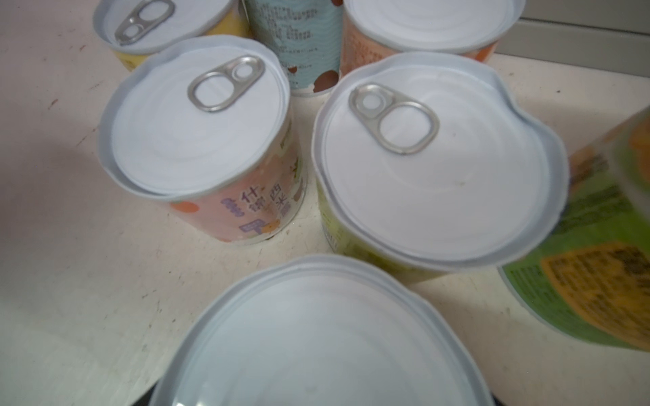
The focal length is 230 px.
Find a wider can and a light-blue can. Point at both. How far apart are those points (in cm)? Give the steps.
Wider can: pixel (443, 172), depth: about 7.1 cm
Light-blue can: pixel (296, 27), depth: about 12.4 cm
Difference across the image: about 9.4 cm
Depth difference = 12.4 - 7.1 = 5.3 cm
Total distance = sqrt(difference across the image^2 + depth difference^2) = sqrt(9.4^2 + 5.3^2) = 10.8 cm
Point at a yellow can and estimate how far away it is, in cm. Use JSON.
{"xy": [138, 27], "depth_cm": 11.3}
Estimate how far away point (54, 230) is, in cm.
14.4
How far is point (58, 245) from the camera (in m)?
0.140
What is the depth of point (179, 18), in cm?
11.3
